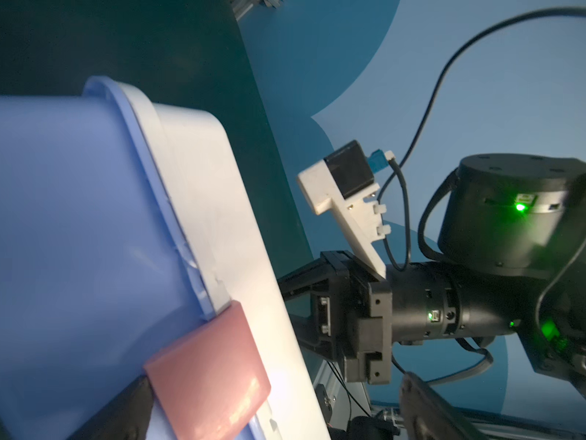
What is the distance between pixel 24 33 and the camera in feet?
0.648

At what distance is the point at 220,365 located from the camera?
0.310 ft

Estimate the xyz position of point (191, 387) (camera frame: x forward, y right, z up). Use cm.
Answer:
(8.5, -3.8, -5.7)

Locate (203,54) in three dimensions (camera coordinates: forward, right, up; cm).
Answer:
(38.9, -14.3, 24.0)

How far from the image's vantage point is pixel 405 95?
0.478m

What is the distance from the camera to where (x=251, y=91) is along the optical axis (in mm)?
496

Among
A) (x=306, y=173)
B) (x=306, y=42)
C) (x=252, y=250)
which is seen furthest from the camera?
(x=306, y=42)

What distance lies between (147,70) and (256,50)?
0.303 metres

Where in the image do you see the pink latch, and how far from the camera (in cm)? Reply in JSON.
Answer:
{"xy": [207, 373], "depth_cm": 9.0}

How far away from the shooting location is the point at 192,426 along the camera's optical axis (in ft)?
0.274

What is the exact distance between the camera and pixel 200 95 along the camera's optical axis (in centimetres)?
36.4

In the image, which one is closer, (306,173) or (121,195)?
(121,195)

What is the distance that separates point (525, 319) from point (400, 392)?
13.5cm

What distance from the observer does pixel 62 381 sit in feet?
0.232

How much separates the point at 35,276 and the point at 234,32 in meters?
0.546

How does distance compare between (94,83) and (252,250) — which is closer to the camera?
(94,83)

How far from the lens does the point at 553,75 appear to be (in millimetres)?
404

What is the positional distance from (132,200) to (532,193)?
0.196 m
